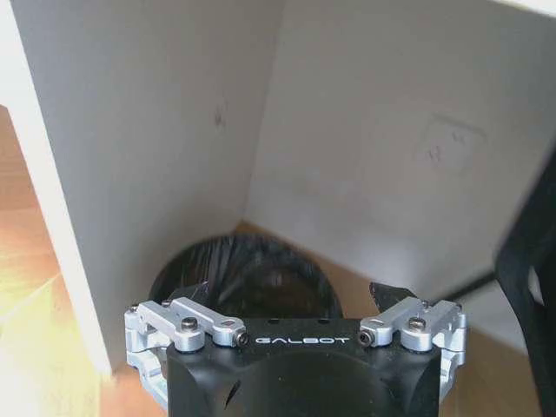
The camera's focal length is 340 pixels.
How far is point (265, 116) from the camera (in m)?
0.742
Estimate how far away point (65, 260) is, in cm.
39.6
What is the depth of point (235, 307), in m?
0.557
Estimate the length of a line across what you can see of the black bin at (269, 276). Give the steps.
Actual size ≈ 22.4 cm
Endpoints: (162, 270), (327, 280)
Apparent size = √((327 - 162)² + (280 - 270)²) = 165 px
